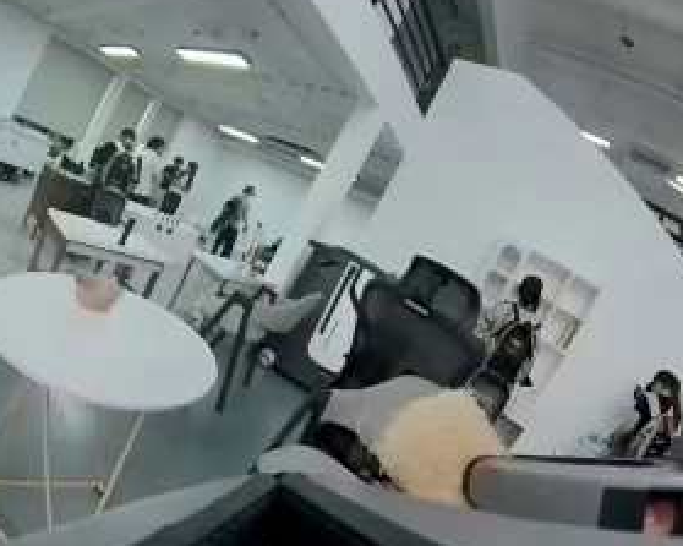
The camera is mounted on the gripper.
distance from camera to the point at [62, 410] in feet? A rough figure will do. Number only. 4
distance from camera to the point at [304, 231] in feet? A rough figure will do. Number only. 11
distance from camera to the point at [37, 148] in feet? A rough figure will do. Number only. 15
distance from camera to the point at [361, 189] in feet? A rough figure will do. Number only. 19
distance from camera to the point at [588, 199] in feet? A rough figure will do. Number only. 10
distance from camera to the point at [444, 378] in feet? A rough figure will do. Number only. 4
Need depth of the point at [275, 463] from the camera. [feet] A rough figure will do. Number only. 3
